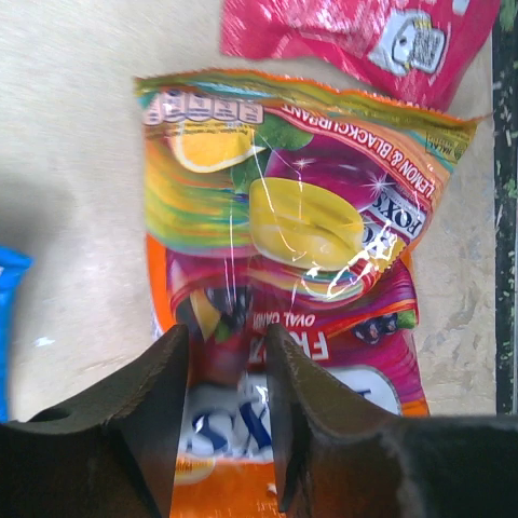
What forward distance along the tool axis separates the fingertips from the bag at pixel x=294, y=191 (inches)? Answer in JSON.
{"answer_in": 1.6}

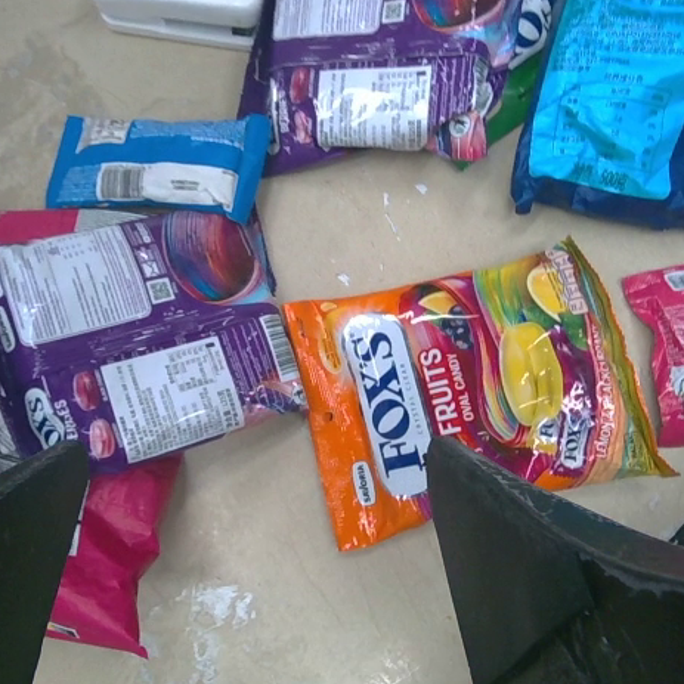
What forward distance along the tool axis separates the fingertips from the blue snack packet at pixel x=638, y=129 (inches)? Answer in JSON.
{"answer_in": 7.9}

